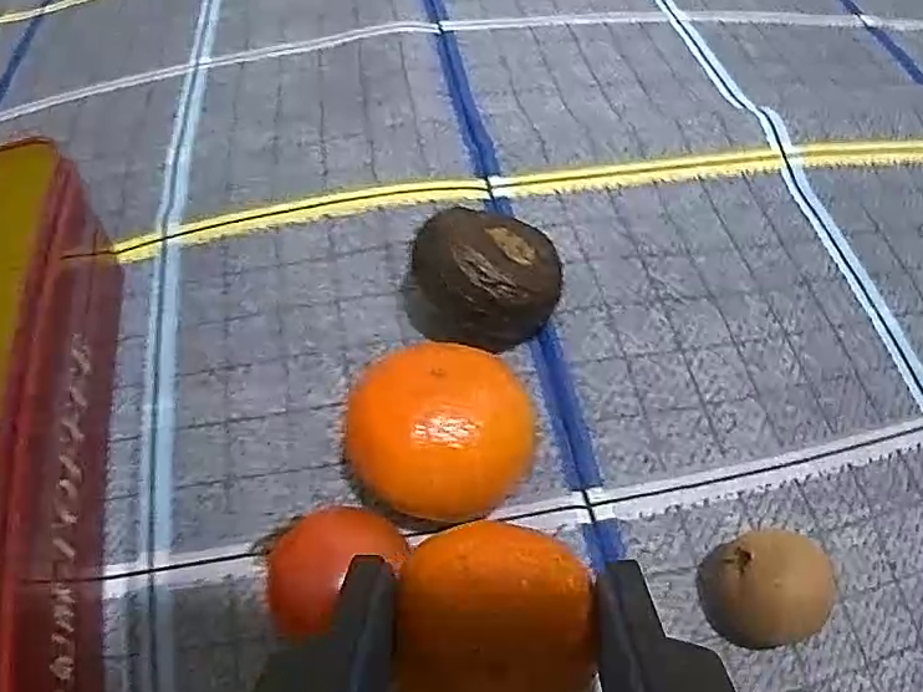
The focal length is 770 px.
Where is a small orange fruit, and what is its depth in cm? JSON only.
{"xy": [435, 421], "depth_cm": 15.0}
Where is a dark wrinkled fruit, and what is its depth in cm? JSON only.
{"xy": [484, 270], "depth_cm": 17.9}
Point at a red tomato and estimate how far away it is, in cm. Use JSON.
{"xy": [311, 556], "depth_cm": 13.8}
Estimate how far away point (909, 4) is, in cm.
33.4
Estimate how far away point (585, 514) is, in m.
0.17
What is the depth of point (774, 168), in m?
0.24
